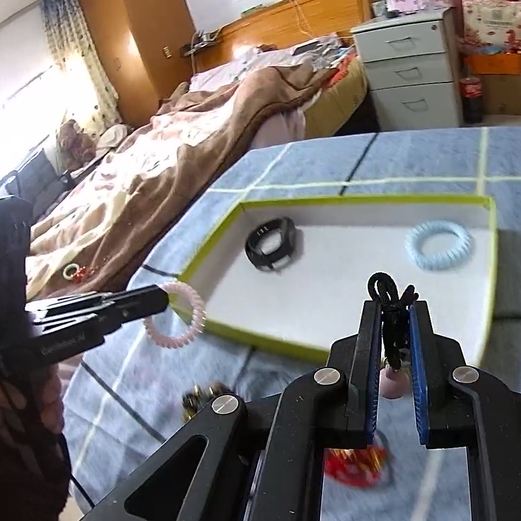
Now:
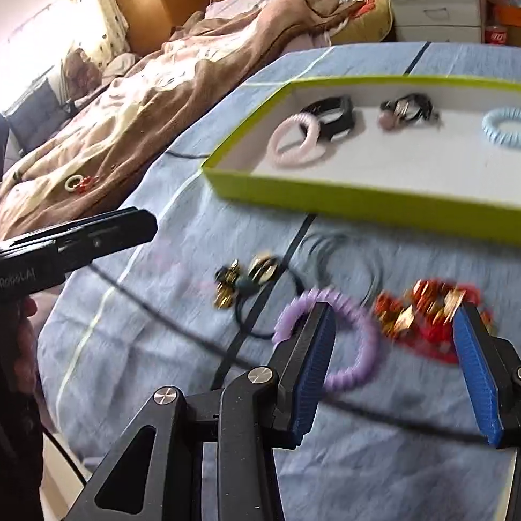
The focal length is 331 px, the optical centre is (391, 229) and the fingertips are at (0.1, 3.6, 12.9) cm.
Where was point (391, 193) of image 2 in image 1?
[302, 344]
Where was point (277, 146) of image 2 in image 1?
[233, 267]
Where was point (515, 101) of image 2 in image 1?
[443, 212]
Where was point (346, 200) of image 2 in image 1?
[273, 343]
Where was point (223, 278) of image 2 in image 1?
[188, 402]
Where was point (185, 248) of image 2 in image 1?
[162, 367]
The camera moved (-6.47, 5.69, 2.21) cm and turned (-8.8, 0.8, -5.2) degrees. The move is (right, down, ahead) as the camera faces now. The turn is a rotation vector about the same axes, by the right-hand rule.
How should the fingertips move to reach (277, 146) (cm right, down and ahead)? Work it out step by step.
Match in image 1: (233, 267)
Lens distortion: too large to triangulate
Depth by eye ≈ 28.8 cm
Right of the camera ≈ -10.6 cm
Down from the camera ≈ -7.7 cm
Offset = (right, down, depth) − fingertips = (-10.6, -7.7, 28.8) − (0.1, 3.6, 12.9) = (-10.7, -11.3, 15.9) cm
Between the fingers? no
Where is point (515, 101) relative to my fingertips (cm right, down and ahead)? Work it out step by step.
Match in image 1: (443, 212)
Lens distortion: too large to triangulate
Depth by eye ≈ 25.8 cm
Right of the camera ≈ 10.8 cm
Down from the camera ≈ -11.1 cm
Offset = (right, down, depth) − fingertips = (10.8, -11.1, 25.8) − (0.1, 3.6, 12.9) = (10.7, -14.7, 12.9) cm
Between the fingers? no
